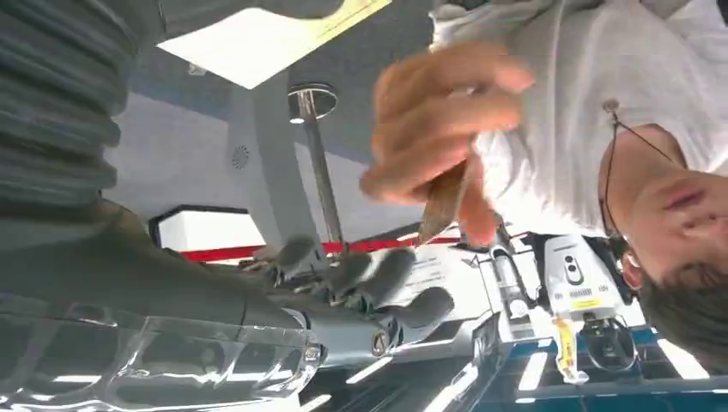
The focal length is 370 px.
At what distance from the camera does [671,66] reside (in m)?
0.521

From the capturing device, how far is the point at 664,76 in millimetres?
522
